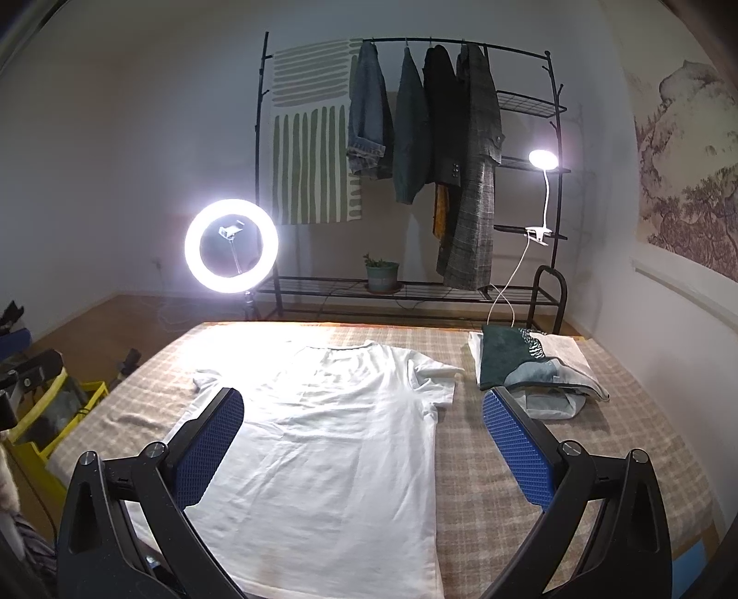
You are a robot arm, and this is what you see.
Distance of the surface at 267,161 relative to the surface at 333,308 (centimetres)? 88.3 centimetres
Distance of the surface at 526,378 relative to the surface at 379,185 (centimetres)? 133.6 centimetres
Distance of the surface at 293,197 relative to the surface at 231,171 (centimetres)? 77.0 centimetres
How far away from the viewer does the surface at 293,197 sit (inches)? 46.1 inches
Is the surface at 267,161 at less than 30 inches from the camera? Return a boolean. false
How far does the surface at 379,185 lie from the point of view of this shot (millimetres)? 1477 millimetres
